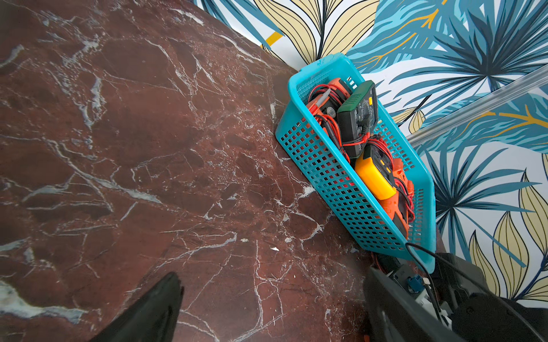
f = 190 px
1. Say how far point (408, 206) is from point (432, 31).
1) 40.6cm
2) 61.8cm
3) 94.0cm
1
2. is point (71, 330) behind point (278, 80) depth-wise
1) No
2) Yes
1
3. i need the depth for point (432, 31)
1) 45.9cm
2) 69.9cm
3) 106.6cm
1
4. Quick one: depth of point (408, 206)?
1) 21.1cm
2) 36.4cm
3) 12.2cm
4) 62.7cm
2
